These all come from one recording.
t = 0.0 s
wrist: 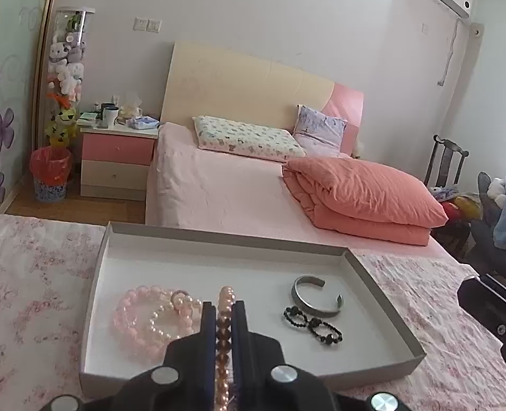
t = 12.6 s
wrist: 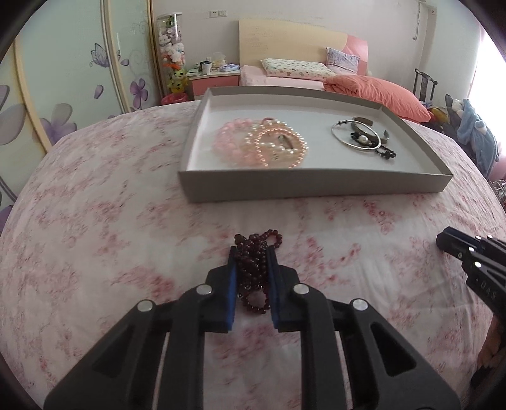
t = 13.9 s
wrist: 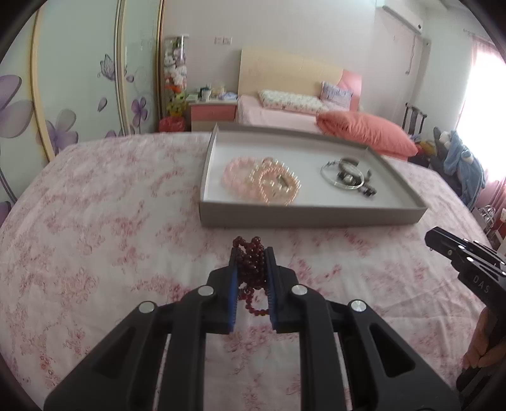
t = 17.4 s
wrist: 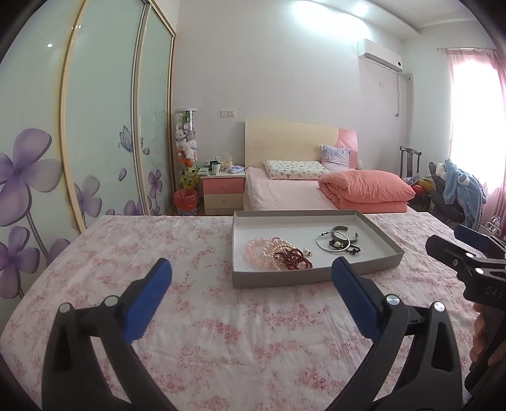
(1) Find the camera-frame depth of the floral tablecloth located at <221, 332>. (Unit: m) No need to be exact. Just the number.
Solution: 0.2
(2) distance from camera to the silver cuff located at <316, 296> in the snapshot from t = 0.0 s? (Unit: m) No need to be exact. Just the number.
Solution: 0.4
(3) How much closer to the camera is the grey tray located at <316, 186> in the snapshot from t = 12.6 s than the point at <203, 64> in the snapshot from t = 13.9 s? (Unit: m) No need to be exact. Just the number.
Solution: 1.5
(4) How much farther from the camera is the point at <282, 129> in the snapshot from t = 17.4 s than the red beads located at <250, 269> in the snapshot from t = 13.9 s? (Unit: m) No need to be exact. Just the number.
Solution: 2.0
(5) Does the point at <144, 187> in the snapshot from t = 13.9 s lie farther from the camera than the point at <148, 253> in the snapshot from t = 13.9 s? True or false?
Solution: true
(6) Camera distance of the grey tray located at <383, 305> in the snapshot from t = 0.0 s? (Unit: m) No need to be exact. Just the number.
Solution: 0.4
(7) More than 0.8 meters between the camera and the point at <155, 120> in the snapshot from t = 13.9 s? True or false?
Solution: true
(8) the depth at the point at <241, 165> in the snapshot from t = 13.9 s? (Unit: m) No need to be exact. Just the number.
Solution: 0.3
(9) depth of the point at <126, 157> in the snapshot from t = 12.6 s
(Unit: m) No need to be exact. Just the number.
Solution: 0.2
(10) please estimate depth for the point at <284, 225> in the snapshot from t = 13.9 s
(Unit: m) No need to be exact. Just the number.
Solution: 0.2
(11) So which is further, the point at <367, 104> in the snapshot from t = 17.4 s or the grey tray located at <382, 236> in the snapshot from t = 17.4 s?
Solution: point at <367, 104> in the snapshot from t = 17.4 s
